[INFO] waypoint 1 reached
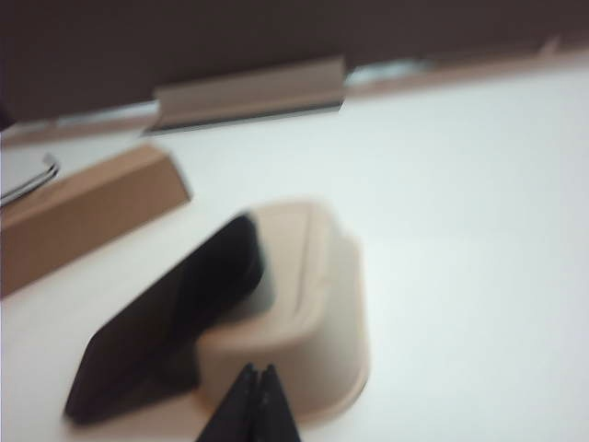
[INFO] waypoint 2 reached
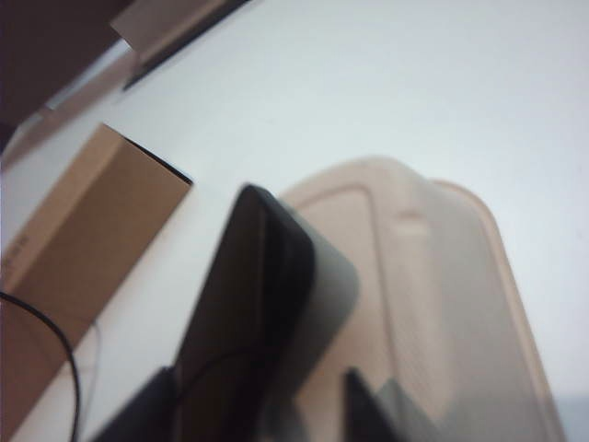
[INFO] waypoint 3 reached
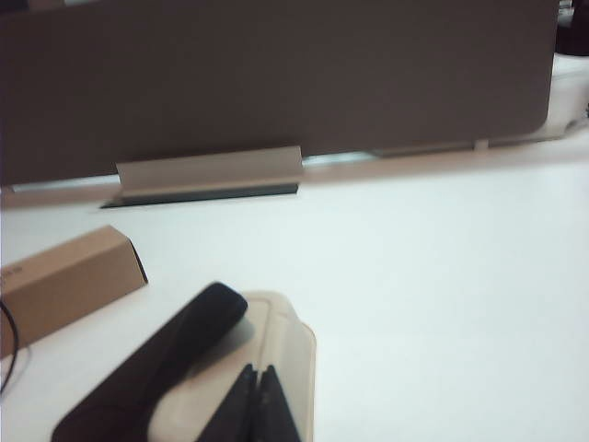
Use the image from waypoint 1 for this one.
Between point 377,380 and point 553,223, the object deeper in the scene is point 553,223.
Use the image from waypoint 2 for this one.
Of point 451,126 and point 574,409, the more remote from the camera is point 451,126.
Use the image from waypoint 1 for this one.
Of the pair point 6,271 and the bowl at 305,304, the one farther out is point 6,271.
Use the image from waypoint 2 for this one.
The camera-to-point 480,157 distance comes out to 195 mm.
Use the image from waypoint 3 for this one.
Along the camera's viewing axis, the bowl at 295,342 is 333 mm out.
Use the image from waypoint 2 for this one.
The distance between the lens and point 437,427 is 106 mm.
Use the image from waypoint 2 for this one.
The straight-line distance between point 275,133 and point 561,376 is 232 mm.
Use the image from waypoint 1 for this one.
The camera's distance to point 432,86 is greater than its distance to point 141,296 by 338 mm.
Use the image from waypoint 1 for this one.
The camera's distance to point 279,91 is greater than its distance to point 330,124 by 143 mm.
